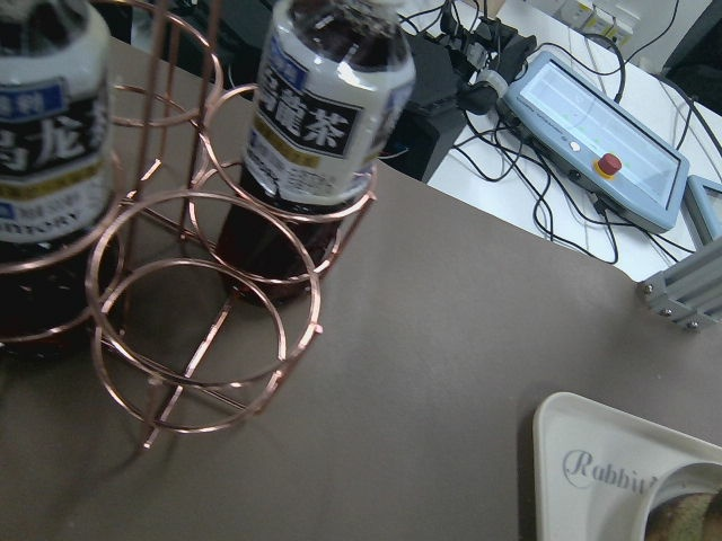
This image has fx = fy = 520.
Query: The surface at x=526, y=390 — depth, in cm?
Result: 38.6 cm
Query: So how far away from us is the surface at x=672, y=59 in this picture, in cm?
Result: 131.2 cm
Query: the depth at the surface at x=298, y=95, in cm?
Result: 20.5 cm
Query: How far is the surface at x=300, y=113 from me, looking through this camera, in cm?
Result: 21.0 cm
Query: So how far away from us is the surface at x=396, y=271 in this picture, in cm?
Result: 39.4 cm
